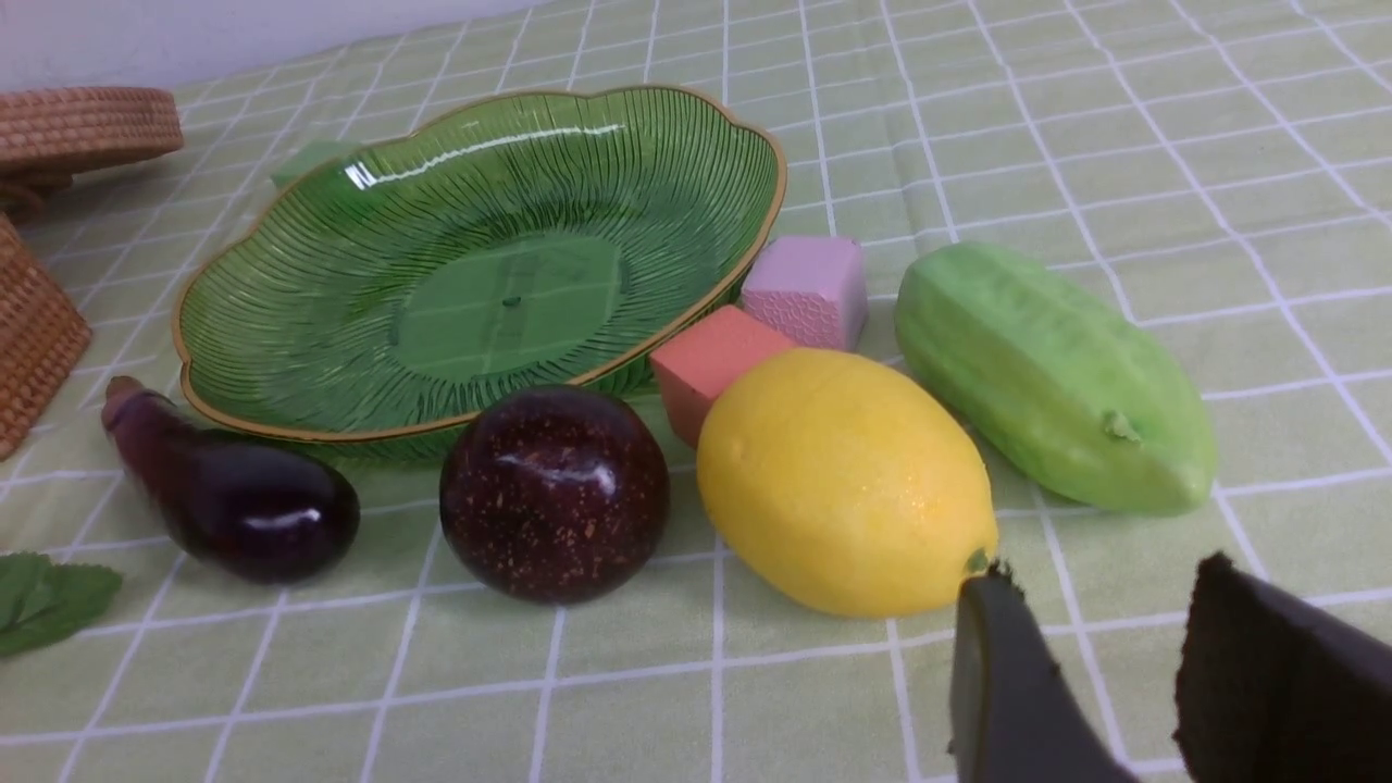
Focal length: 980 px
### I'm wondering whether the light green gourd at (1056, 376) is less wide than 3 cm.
no

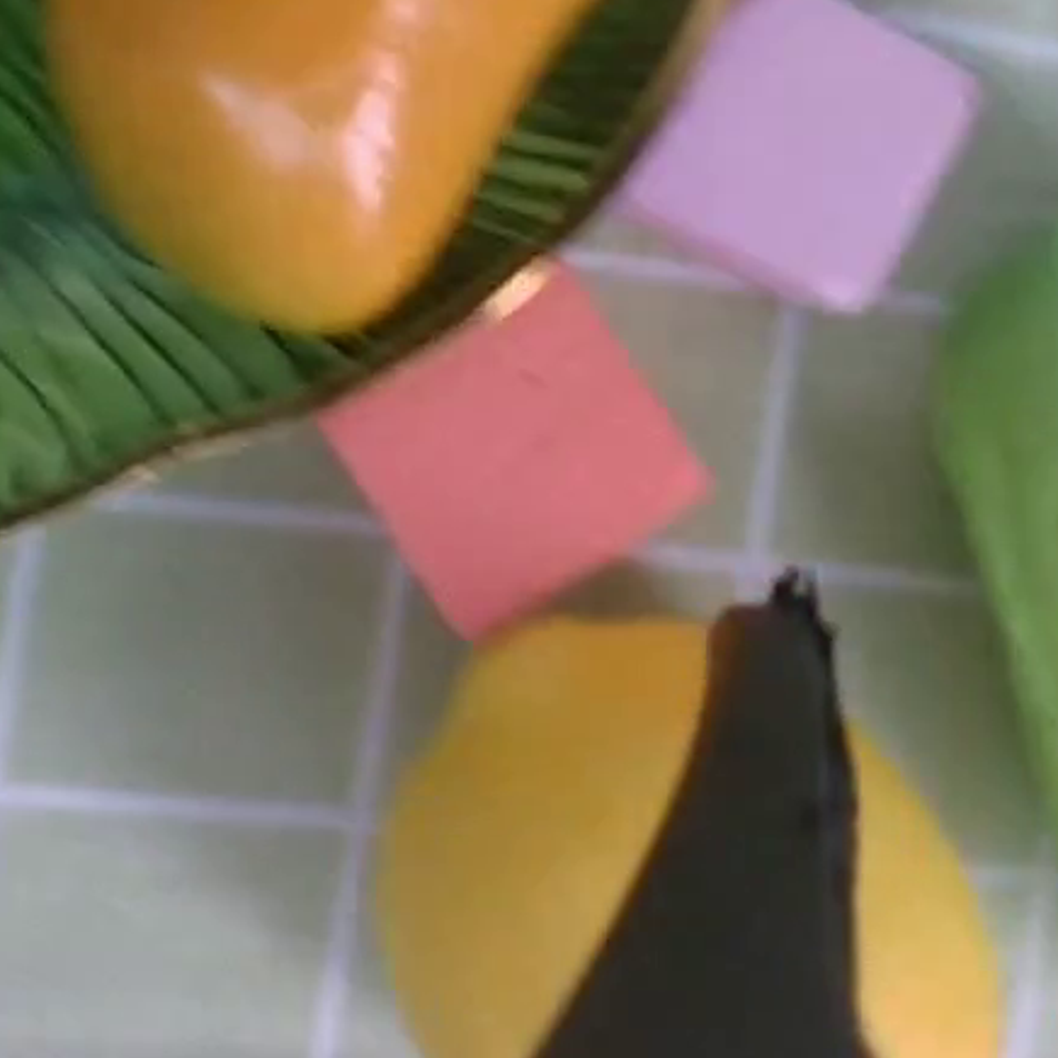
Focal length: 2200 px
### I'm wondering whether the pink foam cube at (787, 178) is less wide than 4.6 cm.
yes

